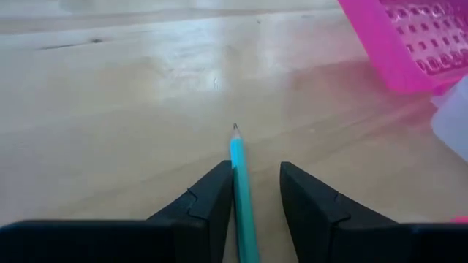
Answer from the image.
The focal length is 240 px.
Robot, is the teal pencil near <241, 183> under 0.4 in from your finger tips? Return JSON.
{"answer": false}
